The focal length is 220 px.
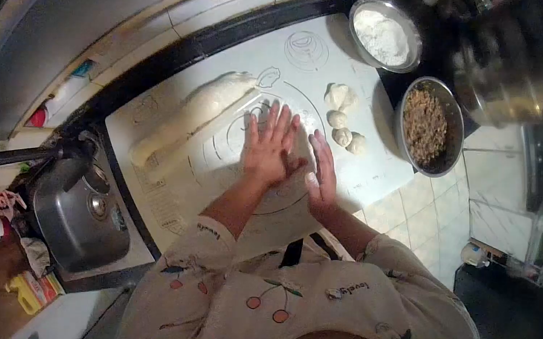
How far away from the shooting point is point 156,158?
43.9 cm

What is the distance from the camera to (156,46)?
1.094 ft

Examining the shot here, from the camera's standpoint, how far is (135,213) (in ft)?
1.50

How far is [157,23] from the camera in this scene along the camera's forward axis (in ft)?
0.96

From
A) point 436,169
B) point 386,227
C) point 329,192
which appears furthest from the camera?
point 386,227

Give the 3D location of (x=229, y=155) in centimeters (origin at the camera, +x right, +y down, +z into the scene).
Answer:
(-8.7, -2.9, 45.1)

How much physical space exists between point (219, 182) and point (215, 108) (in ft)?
0.51

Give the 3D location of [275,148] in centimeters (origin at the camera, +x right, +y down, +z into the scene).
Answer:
(0.7, -4.0, 42.0)

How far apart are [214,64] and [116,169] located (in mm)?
343

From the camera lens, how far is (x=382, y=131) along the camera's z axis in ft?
1.52

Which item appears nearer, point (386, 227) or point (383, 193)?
point (383, 193)

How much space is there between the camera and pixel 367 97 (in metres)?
0.45

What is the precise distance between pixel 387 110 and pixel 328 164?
23.6 cm

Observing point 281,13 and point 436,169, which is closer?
point 281,13

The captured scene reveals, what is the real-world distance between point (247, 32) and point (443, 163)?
0.55 metres

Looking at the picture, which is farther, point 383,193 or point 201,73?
point 383,193

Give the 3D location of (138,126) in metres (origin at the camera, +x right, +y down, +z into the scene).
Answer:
(-0.297, -0.094, 0.427)

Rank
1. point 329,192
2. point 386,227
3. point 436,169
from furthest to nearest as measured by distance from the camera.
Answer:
point 386,227, point 436,169, point 329,192

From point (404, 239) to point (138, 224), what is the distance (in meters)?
1.60

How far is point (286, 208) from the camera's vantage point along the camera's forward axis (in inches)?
18.81

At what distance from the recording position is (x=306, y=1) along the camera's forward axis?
0.36 m

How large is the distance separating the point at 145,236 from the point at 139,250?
4.8 centimetres

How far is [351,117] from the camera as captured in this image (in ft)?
1.49
